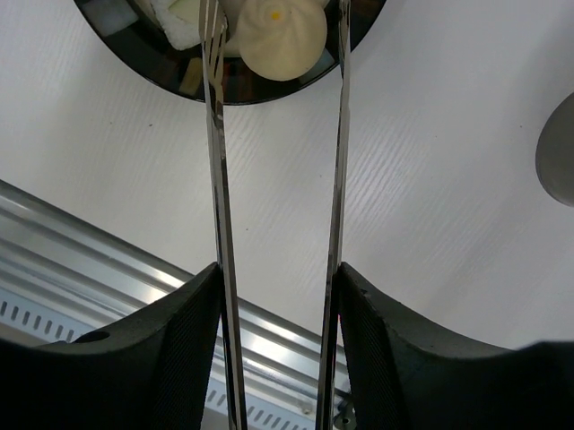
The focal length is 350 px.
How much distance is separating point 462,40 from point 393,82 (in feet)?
0.183

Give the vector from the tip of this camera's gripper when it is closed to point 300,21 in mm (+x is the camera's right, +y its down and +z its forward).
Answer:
(12, -138, 60)

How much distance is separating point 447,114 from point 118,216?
0.937 ft

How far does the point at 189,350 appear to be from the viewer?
0.295 ft

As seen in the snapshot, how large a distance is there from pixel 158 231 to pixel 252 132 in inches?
4.80

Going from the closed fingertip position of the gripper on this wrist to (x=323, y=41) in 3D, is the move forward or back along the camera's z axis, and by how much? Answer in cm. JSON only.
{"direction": "forward", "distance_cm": 7.5}

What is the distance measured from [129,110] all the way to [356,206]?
0.199 meters

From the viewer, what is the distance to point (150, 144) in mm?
284

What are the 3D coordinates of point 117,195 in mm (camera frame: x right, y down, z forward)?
(-145, -19, 299)

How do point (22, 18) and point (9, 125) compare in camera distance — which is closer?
point (22, 18)

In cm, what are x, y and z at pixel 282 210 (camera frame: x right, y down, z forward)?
(-0.3, -0.7, 30.1)

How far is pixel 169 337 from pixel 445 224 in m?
0.279

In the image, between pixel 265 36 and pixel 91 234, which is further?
pixel 91 234

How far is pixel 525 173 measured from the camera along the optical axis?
28.6 centimetres

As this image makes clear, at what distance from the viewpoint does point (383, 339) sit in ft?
0.252

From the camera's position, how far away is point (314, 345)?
34.9 cm

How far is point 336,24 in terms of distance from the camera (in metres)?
0.235

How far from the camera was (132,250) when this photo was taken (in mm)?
317

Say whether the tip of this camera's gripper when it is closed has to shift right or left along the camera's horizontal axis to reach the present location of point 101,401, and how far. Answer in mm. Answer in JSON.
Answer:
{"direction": "left", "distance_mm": 25}

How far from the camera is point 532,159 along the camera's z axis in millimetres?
282

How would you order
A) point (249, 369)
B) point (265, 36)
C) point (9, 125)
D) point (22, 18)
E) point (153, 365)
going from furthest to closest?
point (249, 369) → point (9, 125) → point (22, 18) → point (265, 36) → point (153, 365)

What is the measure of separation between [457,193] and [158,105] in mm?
254

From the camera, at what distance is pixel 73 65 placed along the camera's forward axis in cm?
26.4

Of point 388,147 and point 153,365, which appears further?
point 388,147

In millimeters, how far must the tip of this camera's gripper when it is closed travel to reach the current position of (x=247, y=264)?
174

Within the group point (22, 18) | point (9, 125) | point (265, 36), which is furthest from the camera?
point (9, 125)

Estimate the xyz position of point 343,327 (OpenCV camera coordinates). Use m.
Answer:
(0.020, 0.039, 0.125)
